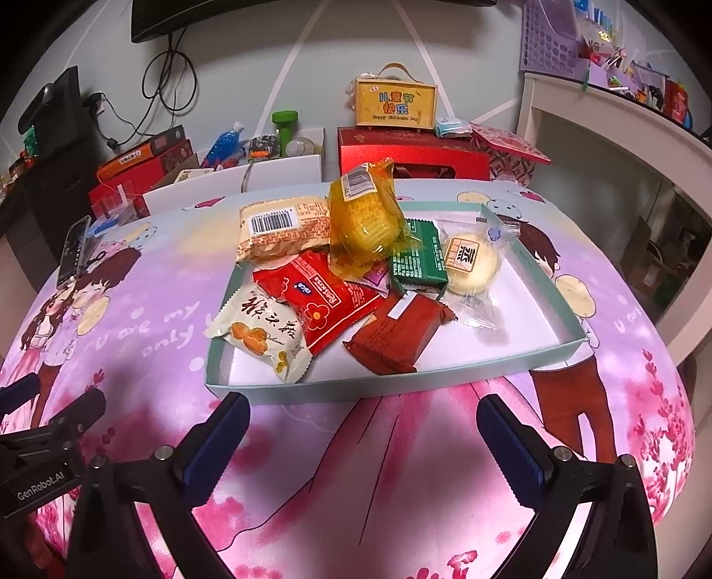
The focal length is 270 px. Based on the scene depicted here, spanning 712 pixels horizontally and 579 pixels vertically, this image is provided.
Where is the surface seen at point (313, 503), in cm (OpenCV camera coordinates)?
(-2.8, 11.1, 13.3)

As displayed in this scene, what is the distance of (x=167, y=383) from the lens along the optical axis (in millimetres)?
183

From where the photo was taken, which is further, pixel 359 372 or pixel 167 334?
pixel 167 334

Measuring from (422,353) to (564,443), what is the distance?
132 millimetres

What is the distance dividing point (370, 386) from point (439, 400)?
5.1cm

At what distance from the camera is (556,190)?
0.804 m

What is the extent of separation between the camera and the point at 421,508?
128 millimetres

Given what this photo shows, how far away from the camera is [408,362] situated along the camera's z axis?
17.2 centimetres

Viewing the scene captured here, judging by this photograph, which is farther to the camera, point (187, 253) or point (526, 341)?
point (187, 253)

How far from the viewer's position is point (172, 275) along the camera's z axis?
0.278 m

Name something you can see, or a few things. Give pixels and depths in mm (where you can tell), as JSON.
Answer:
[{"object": "white shelf", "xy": [623, 124]}, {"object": "brown pack", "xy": [396, 332], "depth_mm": 185}, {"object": "round bun", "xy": [471, 265], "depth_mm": 207}, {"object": "cream pack", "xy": [258, 332], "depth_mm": 183}, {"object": "red pack", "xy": [320, 298], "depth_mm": 191}, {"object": "yellow pack", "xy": [365, 218], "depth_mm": 174}]

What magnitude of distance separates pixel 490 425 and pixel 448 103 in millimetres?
858

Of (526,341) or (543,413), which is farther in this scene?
(526,341)

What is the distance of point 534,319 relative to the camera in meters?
0.220

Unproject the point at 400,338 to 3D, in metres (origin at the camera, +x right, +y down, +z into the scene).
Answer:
(0.026, 0.016, 0.181)

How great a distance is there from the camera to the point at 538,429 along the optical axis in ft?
0.494

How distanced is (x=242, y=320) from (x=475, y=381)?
0.173m

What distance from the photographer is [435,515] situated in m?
0.124
